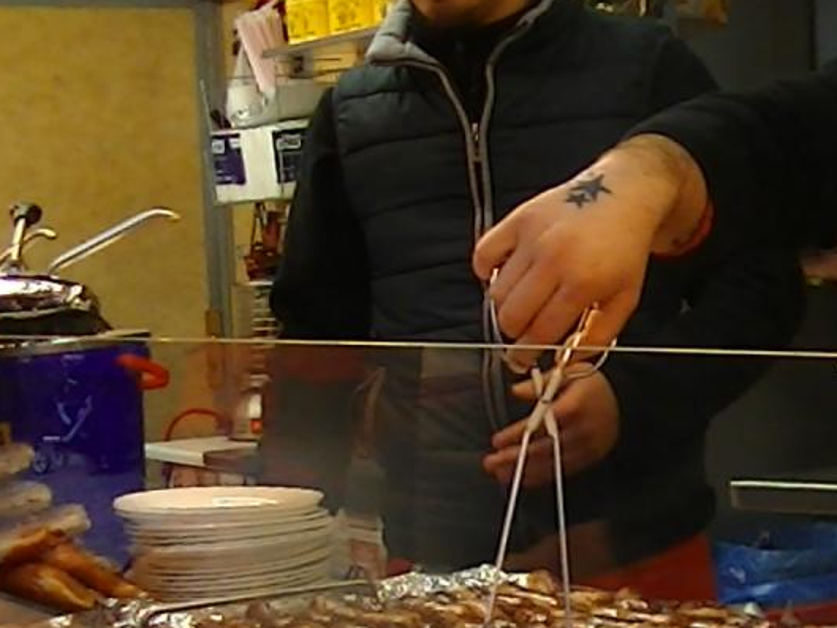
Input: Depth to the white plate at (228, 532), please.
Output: About 2.71 meters from the camera.
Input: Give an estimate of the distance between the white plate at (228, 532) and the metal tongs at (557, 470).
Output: It's about 0.37 meters.
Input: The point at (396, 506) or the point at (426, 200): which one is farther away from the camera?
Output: That would be the point at (426, 200).
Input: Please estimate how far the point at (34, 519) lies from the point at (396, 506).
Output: Looks like 0.38 meters.
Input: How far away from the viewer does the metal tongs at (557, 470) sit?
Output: About 2.53 meters.
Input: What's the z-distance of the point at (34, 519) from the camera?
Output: It's roughly 2.76 meters from the lens.
